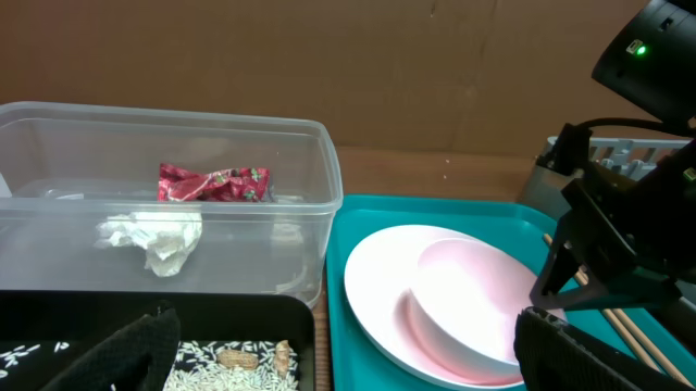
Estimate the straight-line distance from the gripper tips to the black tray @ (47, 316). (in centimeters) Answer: I estimate 25.5 cm.
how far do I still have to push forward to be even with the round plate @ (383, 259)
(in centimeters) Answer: Roughly 21.7 cm.
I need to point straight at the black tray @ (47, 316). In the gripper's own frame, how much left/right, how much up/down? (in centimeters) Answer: Shift 20.5 cm left and 10.7 cm down.
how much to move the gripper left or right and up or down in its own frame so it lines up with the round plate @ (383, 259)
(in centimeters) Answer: Go 3.5 cm right and 13.7 cm down.
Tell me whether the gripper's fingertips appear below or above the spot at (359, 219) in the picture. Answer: The gripper's fingertips appear below the spot at (359, 219) in the picture.
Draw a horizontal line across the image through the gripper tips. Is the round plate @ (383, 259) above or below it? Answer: The round plate @ (383, 259) appears above the gripper tips in the image.
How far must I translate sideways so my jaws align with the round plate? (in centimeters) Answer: Estimate: 3.5 cm right.
